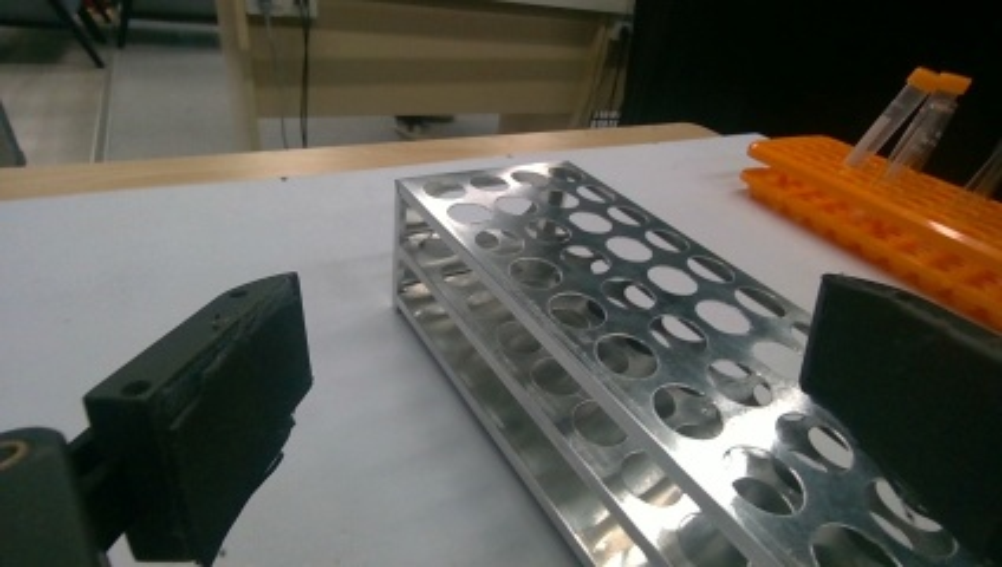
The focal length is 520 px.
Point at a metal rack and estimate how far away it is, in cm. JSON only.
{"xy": [617, 348], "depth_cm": 15.3}
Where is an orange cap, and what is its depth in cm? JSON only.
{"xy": [922, 79], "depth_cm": 39.0}
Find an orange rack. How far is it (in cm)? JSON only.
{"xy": [908, 220], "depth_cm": 36.5}
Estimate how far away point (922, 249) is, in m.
0.37
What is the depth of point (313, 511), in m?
0.17
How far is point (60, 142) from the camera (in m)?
1.81
